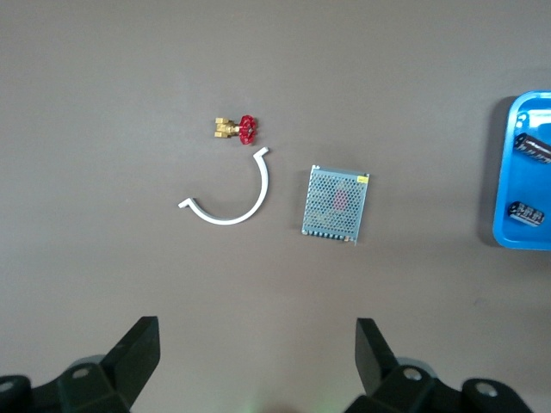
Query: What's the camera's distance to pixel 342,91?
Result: 23.3 inches.
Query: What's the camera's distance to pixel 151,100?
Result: 24.6 inches.
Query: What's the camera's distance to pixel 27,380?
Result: 4.0 inches.
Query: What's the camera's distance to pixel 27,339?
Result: 29.0 inches.
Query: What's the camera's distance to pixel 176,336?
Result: 27.6 inches.
